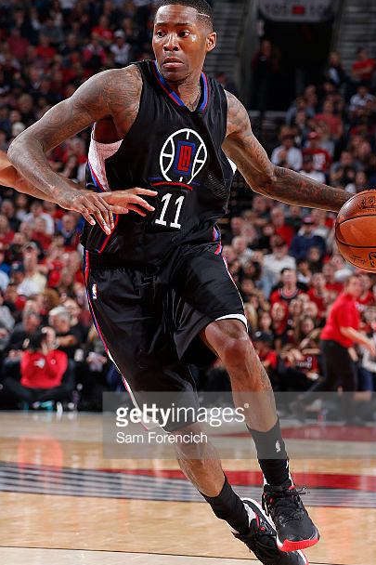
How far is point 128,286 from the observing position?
15.1 feet

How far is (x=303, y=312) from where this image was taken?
12.7 meters

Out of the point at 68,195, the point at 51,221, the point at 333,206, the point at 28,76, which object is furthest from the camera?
the point at 28,76

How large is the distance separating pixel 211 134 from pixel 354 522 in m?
2.73

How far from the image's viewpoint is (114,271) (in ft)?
15.2

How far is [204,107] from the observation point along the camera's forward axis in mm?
4661

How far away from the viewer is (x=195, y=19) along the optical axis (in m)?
4.59

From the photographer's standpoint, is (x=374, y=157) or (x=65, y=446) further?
(x=374, y=157)

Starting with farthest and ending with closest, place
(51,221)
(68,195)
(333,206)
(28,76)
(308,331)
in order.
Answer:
1. (28,76)
2. (51,221)
3. (308,331)
4. (333,206)
5. (68,195)

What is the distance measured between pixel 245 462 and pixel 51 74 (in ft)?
35.5

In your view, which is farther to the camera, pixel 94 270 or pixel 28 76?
pixel 28 76

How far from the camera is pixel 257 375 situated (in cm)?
434

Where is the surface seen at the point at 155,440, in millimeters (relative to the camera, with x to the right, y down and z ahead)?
(-291, 1418, 10610)

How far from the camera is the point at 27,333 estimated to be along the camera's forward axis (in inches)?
512

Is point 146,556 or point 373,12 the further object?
point 373,12

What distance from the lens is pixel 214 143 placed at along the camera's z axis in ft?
15.4

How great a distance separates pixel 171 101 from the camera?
458cm

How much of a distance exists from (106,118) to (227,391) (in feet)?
27.2

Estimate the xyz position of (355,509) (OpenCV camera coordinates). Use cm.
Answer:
(97, 132, 693)

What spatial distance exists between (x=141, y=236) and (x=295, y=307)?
27.2ft

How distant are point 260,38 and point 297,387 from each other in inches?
379

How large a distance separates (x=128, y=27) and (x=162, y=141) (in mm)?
15023

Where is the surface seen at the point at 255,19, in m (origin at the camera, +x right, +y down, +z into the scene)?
(1.17, -4.54, 20.45)
